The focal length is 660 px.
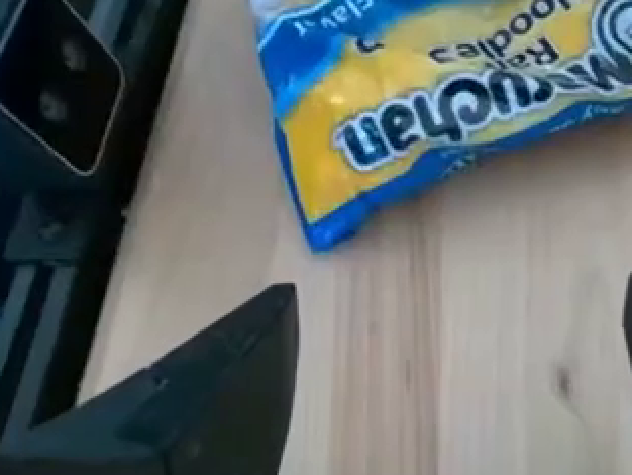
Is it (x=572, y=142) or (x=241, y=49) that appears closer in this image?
(x=572, y=142)

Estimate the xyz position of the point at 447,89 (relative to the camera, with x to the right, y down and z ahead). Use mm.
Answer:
(32, -36, 157)

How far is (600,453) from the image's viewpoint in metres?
0.131

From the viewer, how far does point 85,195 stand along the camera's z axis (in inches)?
7.59

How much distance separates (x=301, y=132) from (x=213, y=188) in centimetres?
3.7

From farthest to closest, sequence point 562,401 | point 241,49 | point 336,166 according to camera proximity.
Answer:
point 241,49 → point 336,166 → point 562,401

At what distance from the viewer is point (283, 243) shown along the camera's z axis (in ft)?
0.584

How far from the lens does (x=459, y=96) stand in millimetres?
156

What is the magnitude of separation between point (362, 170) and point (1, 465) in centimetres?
13.1

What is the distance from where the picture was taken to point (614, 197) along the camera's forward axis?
0.159 m

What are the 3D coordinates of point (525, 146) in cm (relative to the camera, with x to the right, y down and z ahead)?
(5.8, -2.5, 17.4)

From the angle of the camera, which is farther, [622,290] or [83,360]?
[83,360]

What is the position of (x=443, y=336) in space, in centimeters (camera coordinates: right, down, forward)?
(3.0, 2.3, 15.3)

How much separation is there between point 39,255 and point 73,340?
26mm

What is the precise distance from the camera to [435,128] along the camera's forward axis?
15.7cm

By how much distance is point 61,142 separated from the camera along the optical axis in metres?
0.180

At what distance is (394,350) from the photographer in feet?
0.507

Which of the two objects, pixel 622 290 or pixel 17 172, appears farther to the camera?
pixel 17 172

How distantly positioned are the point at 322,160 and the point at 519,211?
53 millimetres

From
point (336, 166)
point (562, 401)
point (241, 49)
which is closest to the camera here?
point (562, 401)

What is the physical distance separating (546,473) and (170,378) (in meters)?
0.092

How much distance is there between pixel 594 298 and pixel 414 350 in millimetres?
44

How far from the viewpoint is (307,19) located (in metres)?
0.178
